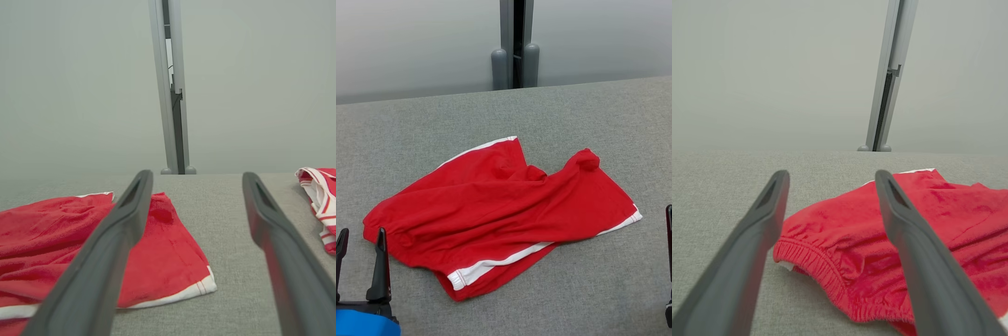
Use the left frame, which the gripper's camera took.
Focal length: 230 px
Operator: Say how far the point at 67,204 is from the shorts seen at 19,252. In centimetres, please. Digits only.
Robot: 11
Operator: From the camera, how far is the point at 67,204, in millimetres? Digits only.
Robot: 355
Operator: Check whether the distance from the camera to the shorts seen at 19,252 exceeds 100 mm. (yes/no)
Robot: Yes.
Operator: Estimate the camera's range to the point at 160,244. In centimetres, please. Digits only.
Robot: 27
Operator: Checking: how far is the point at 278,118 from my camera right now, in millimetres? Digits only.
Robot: 665
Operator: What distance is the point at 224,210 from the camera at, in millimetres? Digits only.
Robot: 331
